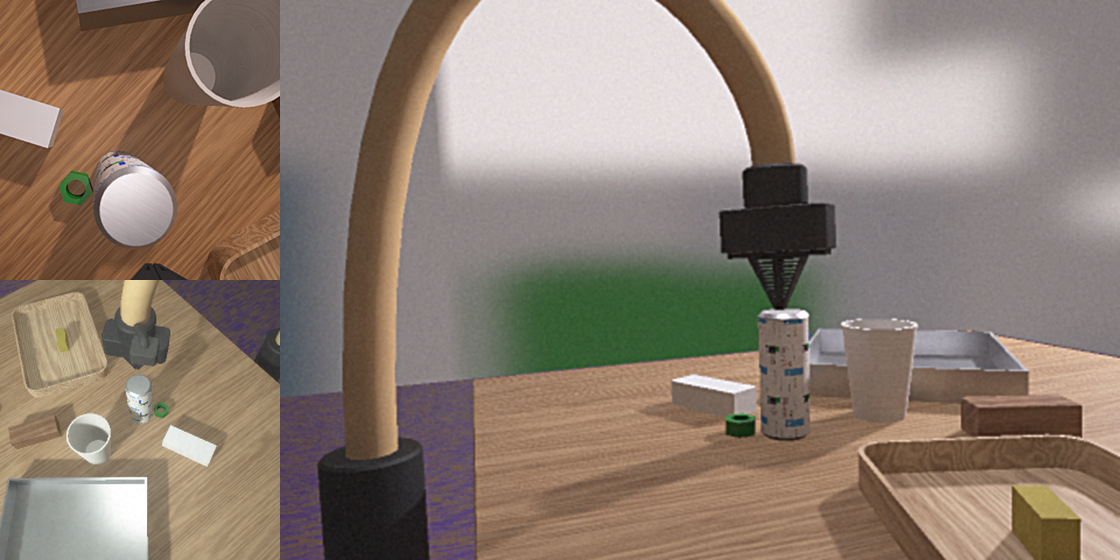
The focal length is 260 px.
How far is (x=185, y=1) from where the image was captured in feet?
0.87

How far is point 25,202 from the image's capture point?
10.84 inches

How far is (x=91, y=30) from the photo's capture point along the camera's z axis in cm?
28.2

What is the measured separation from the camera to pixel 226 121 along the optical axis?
311 millimetres

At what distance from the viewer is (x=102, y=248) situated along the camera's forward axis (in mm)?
292

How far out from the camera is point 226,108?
0.31 m

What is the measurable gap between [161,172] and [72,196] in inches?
4.05

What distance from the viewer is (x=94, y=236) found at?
29.0 centimetres

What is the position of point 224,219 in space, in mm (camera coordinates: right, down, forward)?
(95, 92, 314)

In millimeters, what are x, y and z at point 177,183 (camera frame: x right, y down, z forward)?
(41, 49, 304)

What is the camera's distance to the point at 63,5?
10.84 inches

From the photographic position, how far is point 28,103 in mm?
243

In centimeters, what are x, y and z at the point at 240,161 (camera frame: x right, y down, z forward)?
(11.2, 2.4, 31.5)
